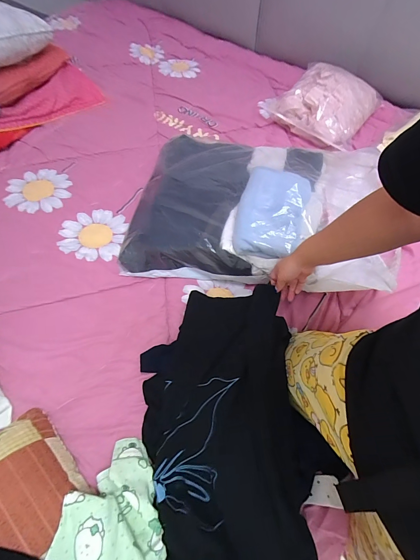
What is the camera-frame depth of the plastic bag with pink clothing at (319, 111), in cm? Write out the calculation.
Edge pixels: (262, 101), (351, 149)
Actual size parallel to the image plane ≈ 34.8 cm
Apparent size = √((351 − 262)² + (149 − 101)²) = 101 px
Focal length ≈ 290 px
Depth = focal length × actual size ÷ apparent size = 290 × 34.8 ÷ 101 = 99.9 cm
